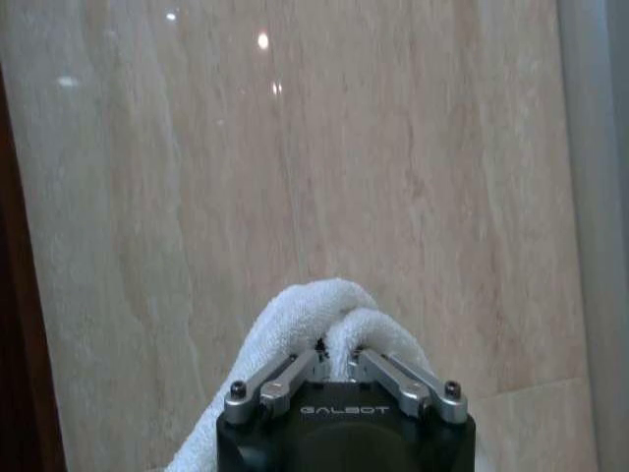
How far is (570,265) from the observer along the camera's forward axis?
0.267 meters

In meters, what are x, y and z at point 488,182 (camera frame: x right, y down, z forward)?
(0.144, -0.037, 0.266)

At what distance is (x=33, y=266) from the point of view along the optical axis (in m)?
0.281

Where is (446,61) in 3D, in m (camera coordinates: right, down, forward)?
(0.107, -0.111, 0.262)

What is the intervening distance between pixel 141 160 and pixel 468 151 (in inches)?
11.04

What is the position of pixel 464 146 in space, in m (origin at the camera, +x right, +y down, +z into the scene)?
(0.123, -0.059, 0.266)

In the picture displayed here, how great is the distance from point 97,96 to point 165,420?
22.2 centimetres

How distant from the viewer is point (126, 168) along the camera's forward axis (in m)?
0.276

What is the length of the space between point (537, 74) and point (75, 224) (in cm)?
40.8

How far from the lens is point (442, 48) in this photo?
0.860 feet

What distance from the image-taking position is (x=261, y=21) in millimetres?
266

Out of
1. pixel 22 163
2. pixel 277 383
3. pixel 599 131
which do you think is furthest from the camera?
pixel 22 163

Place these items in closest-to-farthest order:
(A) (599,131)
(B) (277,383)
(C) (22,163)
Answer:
1. (B) (277,383)
2. (A) (599,131)
3. (C) (22,163)

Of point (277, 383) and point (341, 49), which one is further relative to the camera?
point (341, 49)

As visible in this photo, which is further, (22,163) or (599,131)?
(22,163)

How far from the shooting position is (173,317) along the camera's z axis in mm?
282

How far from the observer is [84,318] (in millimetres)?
284

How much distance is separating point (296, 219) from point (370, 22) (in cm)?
13.8

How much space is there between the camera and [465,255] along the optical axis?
270mm

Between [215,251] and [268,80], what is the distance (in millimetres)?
119

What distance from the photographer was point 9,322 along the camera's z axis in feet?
0.876

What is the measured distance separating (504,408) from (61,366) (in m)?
0.397
